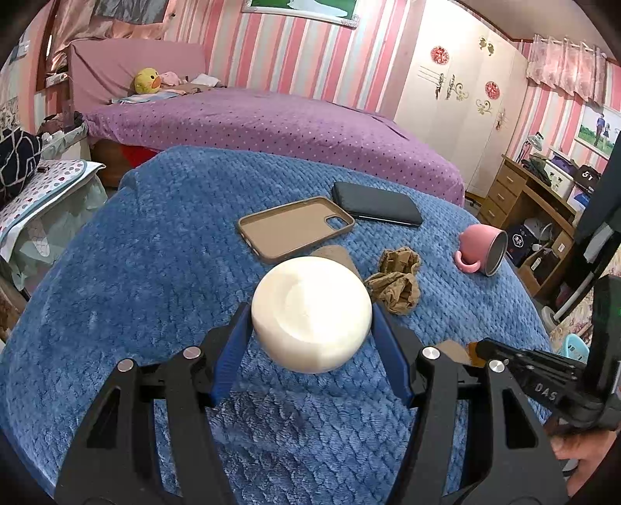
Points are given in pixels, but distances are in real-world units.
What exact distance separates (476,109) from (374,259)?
2685mm

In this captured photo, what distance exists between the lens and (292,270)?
115mm

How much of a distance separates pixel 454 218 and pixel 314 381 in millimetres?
424

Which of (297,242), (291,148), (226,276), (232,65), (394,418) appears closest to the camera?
(394,418)

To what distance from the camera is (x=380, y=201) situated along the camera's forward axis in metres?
0.369

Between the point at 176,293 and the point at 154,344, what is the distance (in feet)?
0.173

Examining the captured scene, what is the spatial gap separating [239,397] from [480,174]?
120.73 inches

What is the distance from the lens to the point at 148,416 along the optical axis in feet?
0.163

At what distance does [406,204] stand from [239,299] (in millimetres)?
318

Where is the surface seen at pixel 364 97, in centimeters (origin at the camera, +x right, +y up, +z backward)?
(62.9, 173.7, -234.6)

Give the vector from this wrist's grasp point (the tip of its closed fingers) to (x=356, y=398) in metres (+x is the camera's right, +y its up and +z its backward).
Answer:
(0.035, -0.079, -0.024)

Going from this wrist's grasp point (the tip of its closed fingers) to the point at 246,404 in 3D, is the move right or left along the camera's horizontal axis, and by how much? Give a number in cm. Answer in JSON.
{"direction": "left", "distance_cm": 4.1}

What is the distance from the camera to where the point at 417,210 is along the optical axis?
383 mm

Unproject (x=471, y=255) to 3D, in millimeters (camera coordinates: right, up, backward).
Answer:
(250, -12, -313)

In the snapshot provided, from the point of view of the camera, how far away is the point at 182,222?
25.0 centimetres

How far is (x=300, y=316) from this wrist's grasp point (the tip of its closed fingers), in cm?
3.1

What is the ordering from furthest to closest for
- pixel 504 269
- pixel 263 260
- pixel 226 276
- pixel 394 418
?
pixel 504 269
pixel 263 260
pixel 226 276
pixel 394 418

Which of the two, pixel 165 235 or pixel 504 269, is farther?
pixel 504 269

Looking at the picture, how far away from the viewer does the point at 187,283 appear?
19.5 centimetres

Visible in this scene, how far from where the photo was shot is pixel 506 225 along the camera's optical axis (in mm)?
1627

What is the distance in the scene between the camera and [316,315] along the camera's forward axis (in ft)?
0.330

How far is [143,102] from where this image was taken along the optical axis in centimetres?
95.9

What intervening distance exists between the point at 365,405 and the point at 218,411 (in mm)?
103

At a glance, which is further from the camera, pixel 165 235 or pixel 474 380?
pixel 165 235

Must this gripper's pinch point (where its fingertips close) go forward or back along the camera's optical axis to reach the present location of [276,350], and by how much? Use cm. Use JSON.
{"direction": "back", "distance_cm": 3.3}

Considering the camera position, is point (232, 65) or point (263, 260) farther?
point (232, 65)

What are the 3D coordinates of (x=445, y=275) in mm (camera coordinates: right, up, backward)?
(186, -38, -292)
